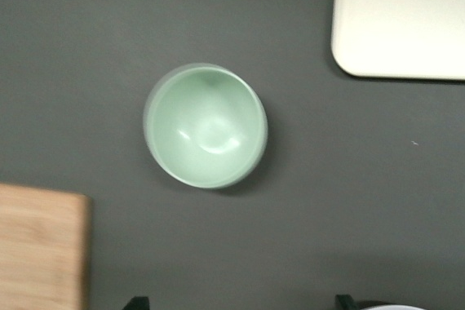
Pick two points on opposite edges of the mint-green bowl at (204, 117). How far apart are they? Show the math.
Real size ≈ 13.5 cm
Edge pixels: (172, 175), (238, 76)
Size in pixels = √((238 − 172)² + (175 − 76)²) = 119 px
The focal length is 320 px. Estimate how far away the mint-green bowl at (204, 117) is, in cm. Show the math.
Depth = focal length × real size ÷ size in pixels = 320 × 13.5 ÷ 119 = 36.3 cm
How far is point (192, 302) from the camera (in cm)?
43.9
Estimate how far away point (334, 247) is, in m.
0.421
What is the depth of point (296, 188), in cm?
41.4
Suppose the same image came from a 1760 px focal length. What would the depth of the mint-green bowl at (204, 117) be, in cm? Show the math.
Depth = focal length × real size ÷ size in pixels = 1760 × 13.5 ÷ 119 = 199.7 cm
